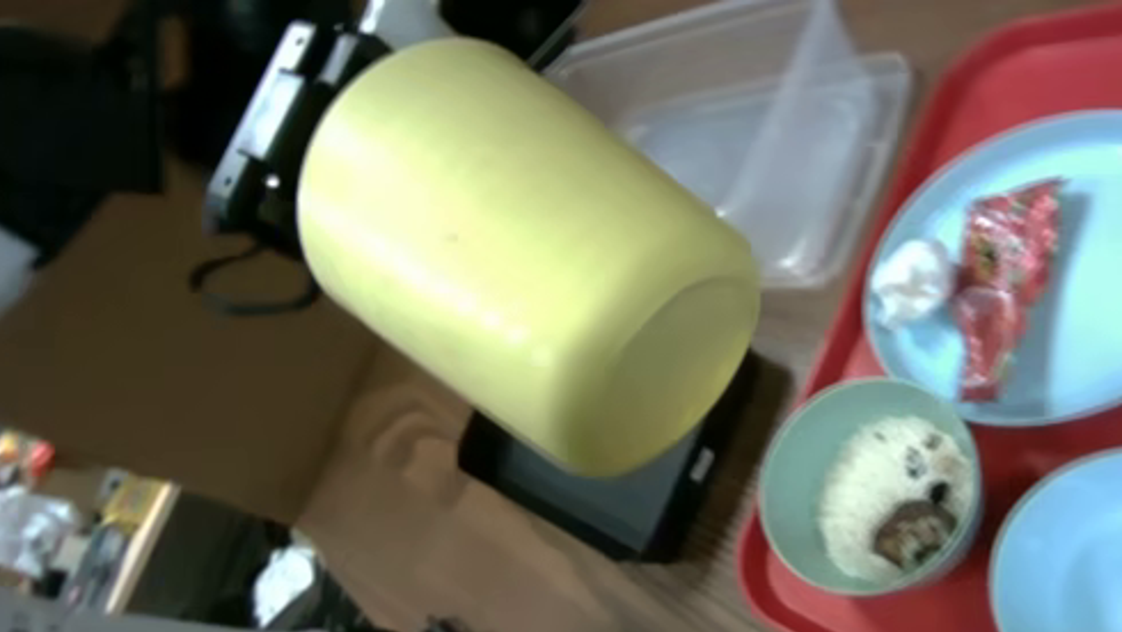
How much jaw opening does the tissue wad near (907,280) require? Answer in mm. Roughly is fine. Number only.
Answer:
52
Find the distance between the red wrapper near (997,278) and the tissue wad near (907,280). Answer in mm. Roughly is fine. Number only.
Answer:
48
Depth reading at the tissue wad near (907,280)? Answer in mm. Roughly is fine. Number only.
Answer:
422
